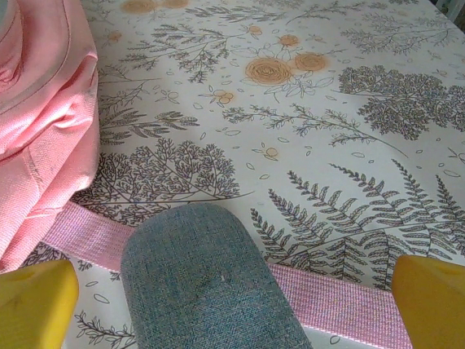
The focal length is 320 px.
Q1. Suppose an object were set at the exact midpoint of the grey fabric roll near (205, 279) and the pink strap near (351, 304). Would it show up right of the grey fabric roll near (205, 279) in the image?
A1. yes

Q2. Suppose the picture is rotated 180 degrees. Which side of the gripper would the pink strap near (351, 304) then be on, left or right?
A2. left

